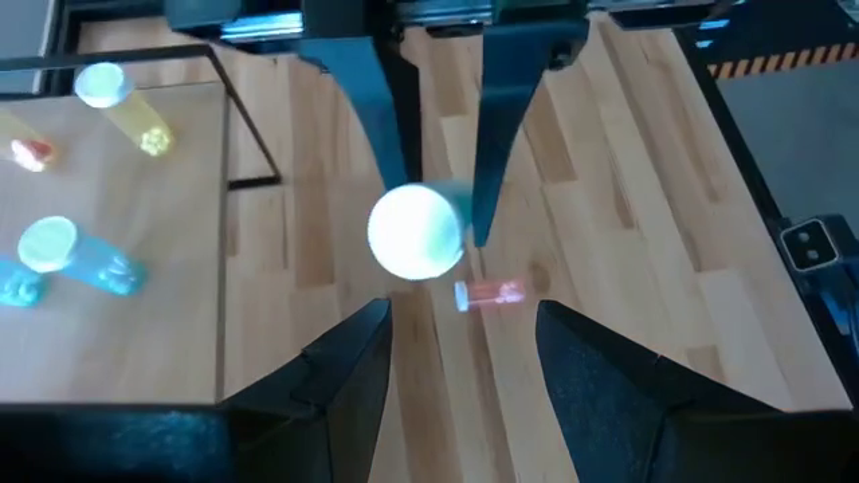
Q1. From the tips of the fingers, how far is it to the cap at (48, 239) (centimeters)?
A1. Around 22.1 cm to the cap at (48, 239).

